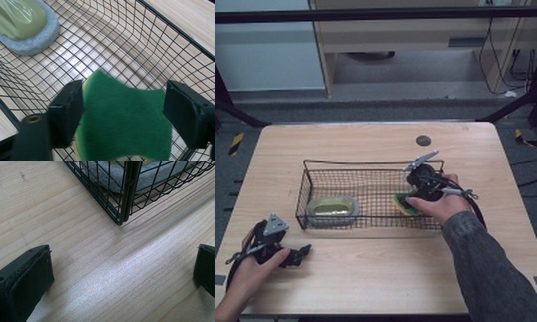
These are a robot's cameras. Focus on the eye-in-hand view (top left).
1. How far does pixel (127, 9) lie from the point of view of this shot? I need it in centimeters. Digits only.
22.6
2. How far does pixel (29, 19) lie from the point of view of this shot? I need it in centimeters. Digits only.
18.0
3. How far does pixel (70, 27) lie from the point of view of this shot? I need it in centimeters. Digits only.
21.7
